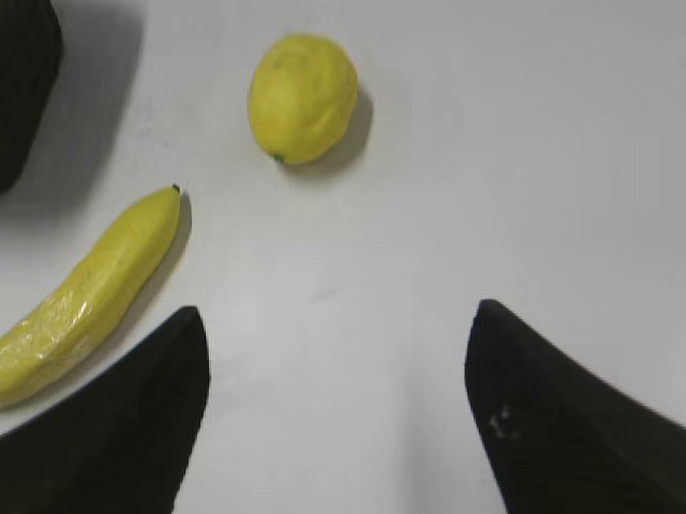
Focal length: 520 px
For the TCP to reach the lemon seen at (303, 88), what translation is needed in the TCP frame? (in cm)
1.5 centimeters left / 3.3 centimeters up / 16.8 centimeters forward
